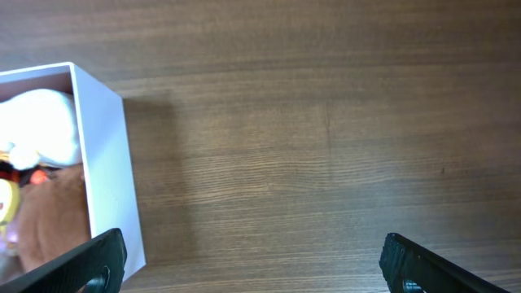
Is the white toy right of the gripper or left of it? left
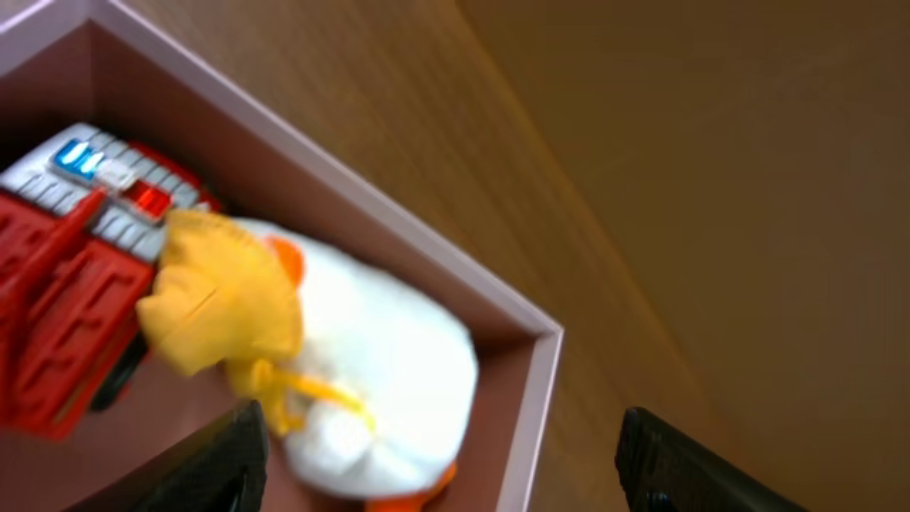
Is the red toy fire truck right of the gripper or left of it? left
